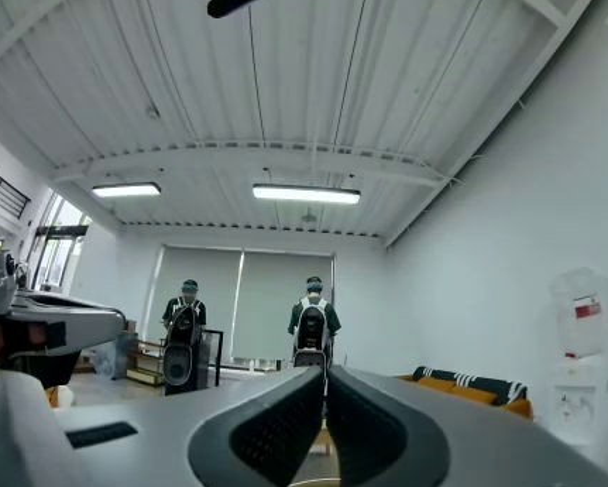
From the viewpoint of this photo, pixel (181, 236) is 4.0 meters away.
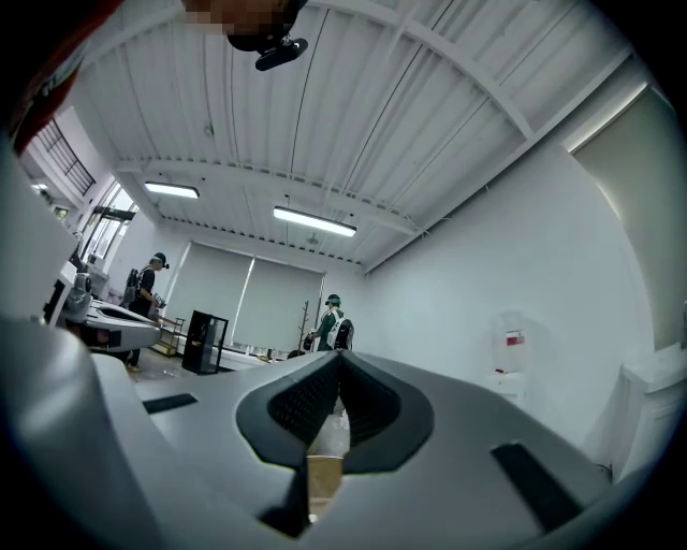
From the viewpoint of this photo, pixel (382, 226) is 2.6 meters away.
